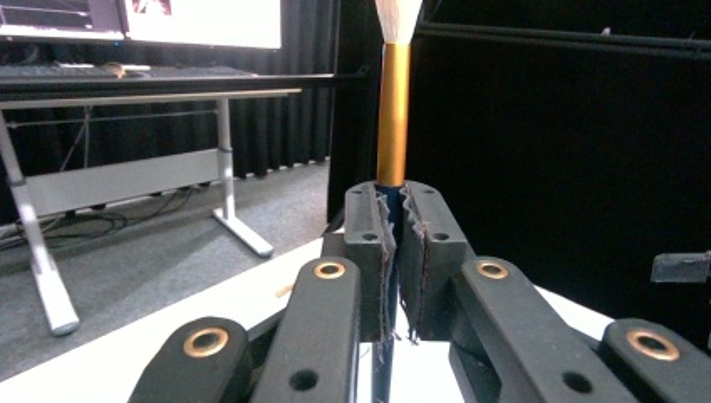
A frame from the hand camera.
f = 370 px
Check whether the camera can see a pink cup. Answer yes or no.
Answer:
No
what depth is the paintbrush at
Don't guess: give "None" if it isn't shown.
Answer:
0.100 meters
